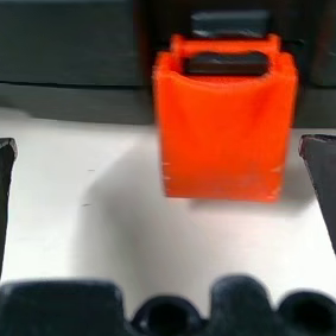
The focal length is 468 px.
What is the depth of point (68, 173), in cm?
13.6
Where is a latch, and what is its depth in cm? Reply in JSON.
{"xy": [224, 131], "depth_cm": 10.1}
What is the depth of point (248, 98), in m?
0.095
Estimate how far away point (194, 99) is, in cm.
9.7
